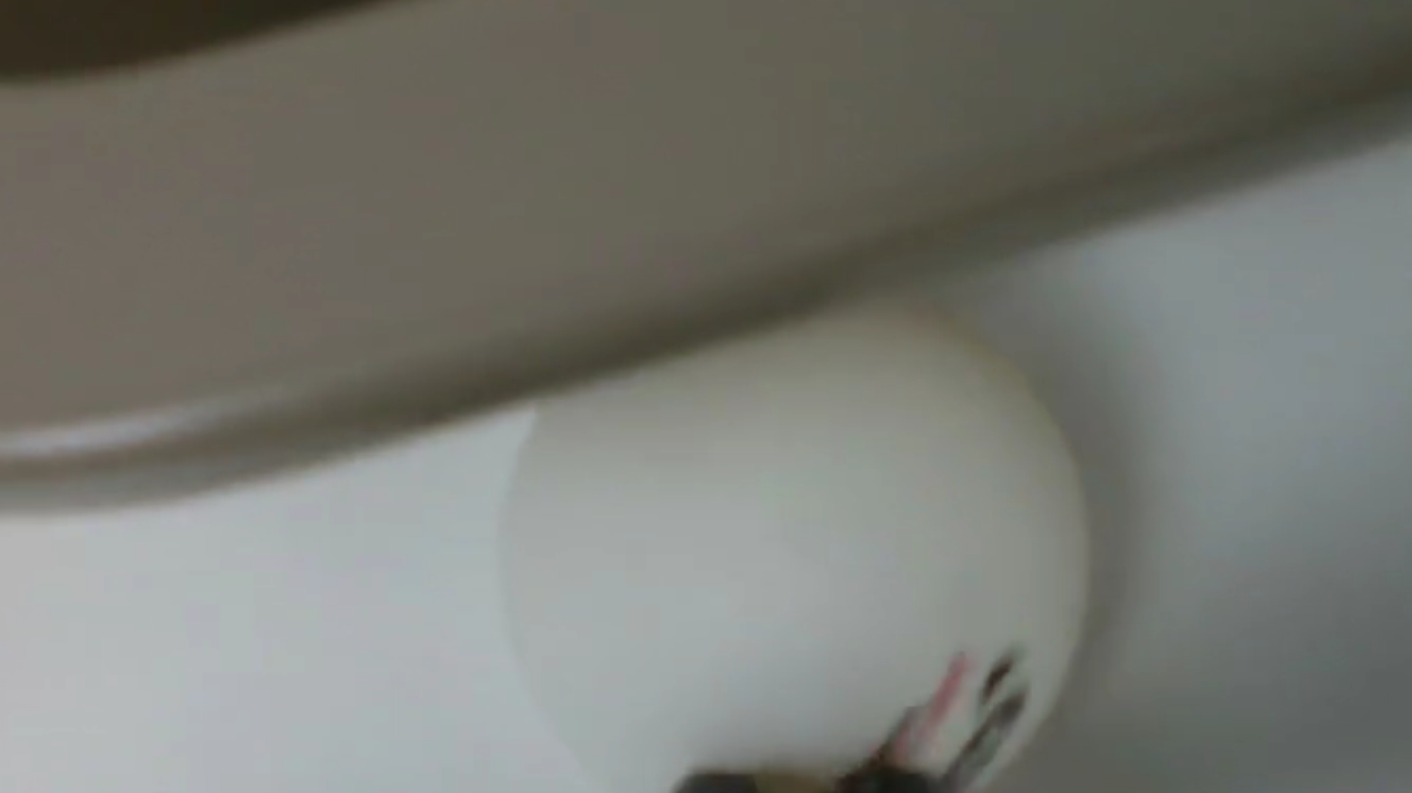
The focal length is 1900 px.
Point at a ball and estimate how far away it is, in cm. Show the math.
Position in the image: (793, 531)
Endpoints: (504, 573), (1089, 541)
Size in pixels = sqrt((1089 - 504)**2 + (573 - 541)**2) = 586 px
Physical size ~ 4.6 cm
Distance = focal length * physical size / size in pixels = 1900 * 4.6 / 586 = 14.9 cm
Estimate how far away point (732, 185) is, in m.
0.069
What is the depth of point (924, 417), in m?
0.145
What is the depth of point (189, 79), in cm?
7.0
